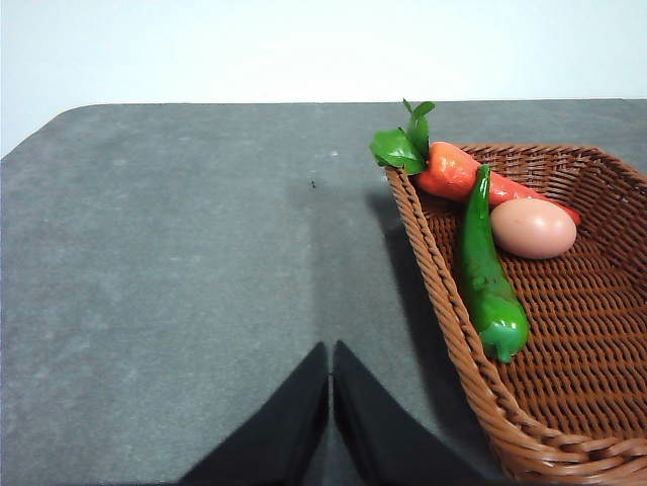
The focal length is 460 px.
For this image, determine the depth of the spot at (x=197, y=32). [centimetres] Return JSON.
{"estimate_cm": 64.7}
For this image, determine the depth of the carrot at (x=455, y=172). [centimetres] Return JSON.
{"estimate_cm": 35.8}
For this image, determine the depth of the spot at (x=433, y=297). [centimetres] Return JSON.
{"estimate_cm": 23.5}
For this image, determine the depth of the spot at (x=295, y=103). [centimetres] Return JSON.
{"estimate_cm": 71.2}
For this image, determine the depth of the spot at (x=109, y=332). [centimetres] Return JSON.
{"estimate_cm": 29.5}
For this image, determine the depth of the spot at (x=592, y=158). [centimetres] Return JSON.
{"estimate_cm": 39.5}
